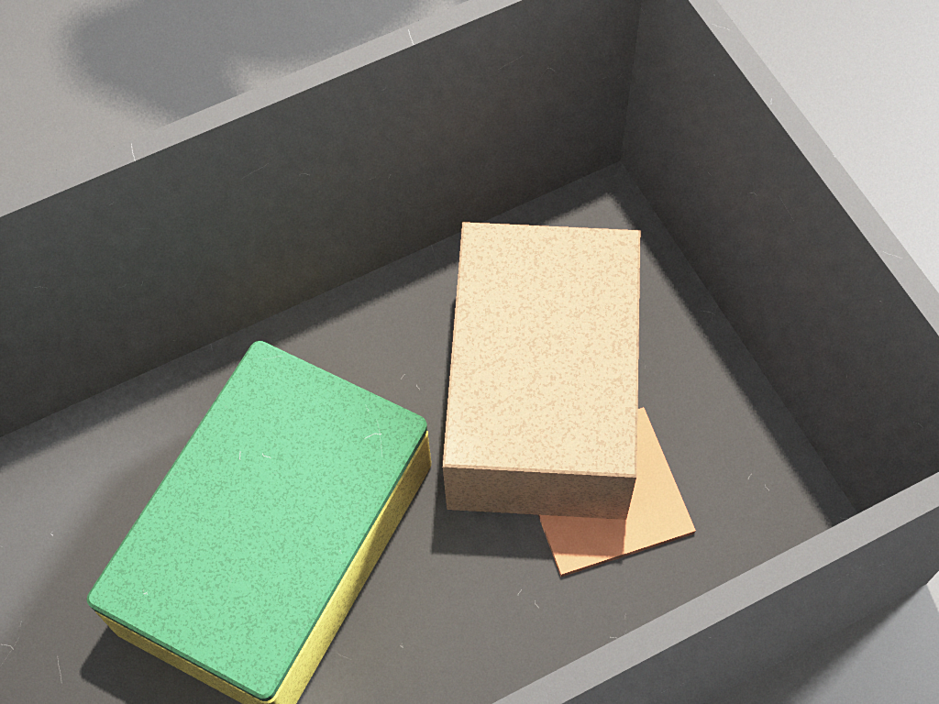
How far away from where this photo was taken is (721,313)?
50.9cm

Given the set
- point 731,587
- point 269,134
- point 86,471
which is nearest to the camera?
point 731,587

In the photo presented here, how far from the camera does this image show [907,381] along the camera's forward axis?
0.400 metres

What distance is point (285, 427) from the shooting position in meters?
0.452

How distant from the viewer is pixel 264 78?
1.851ft

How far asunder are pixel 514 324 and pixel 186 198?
0.113 metres

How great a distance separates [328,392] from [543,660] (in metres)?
0.112

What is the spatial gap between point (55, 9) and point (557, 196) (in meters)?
0.227

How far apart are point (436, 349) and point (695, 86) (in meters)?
0.132

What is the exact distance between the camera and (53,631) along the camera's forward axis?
1.514 feet

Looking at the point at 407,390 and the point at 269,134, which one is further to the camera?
the point at 407,390

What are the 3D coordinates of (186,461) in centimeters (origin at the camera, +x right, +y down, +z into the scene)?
(-9.0, 3.5, 44.7)

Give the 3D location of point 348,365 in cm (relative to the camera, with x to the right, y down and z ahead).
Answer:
(-4.3, 0.5, 50.3)

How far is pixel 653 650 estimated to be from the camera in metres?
0.337

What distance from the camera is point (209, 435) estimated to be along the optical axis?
1.480ft

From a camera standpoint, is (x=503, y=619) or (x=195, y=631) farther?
(x=503, y=619)

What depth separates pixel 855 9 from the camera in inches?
22.57
